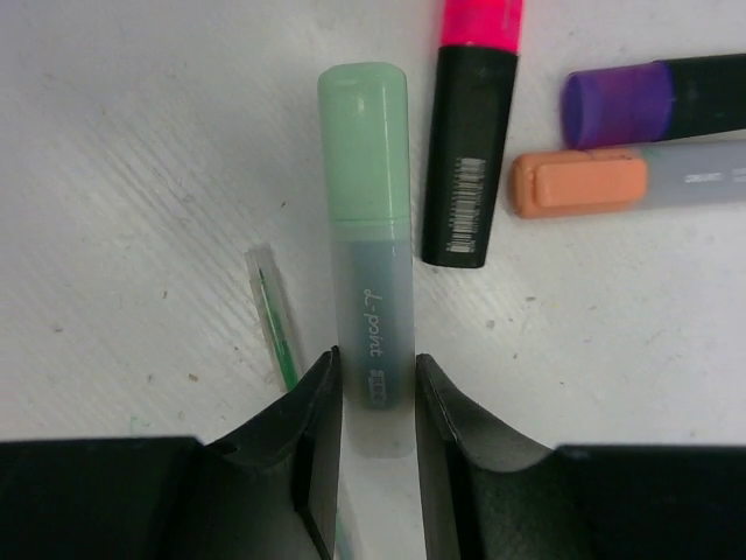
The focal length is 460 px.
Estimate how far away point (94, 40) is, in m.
0.147
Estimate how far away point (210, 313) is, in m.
0.168
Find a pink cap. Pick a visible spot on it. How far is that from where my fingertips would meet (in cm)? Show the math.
Where the fingertips would meet: pixel (378, 342), depth ≈ 14.9 cm
Pink cap: pixel (487, 23), depth ≈ 14.4 cm
Ahead = object depth − fingertip depth = 14.4 − 14.9 = -0.5 cm
Right of the fingertips ≈ 3.5 cm
Down from the fingertips ≈ -10.1 cm
Distance = √(ahead² + right² + down²) = √((-0.5)² + 3.5² + (-10.1)²) = 10.7 cm
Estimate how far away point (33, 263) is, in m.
0.158
